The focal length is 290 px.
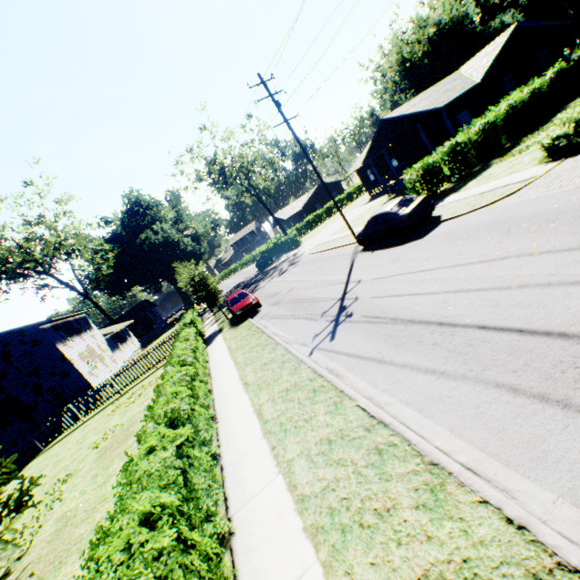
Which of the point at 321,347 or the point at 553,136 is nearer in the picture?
the point at 321,347

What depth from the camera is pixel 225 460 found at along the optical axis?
6736 mm

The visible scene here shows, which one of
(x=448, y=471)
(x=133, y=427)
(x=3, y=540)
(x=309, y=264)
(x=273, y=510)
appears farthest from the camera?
(x=309, y=264)

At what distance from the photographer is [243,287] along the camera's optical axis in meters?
38.2

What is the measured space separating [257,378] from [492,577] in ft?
25.1

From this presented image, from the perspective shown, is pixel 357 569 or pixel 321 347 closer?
pixel 357 569

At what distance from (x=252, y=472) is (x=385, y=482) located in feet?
9.57

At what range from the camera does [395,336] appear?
7242 millimetres

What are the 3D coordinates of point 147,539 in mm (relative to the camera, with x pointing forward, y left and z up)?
(3610, 1771, -3097)

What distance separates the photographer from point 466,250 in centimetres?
907

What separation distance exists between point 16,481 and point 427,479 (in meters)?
25.0

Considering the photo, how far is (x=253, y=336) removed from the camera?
1442cm

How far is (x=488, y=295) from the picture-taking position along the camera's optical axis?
648 cm

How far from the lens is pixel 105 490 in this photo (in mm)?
9351

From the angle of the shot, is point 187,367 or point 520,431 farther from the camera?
point 187,367

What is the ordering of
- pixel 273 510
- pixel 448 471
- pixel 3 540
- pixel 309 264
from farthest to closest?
pixel 309 264 → pixel 3 540 → pixel 273 510 → pixel 448 471

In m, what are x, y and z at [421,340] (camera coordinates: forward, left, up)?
(6.50, -2.93, -1.13)

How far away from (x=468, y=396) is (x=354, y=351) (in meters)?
3.39

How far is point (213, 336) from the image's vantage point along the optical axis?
800 inches

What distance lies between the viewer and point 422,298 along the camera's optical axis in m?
8.08

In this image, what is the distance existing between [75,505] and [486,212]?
17656 mm

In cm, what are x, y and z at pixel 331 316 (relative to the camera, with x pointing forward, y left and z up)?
(1093, -155, -101)

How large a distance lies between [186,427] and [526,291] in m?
7.43
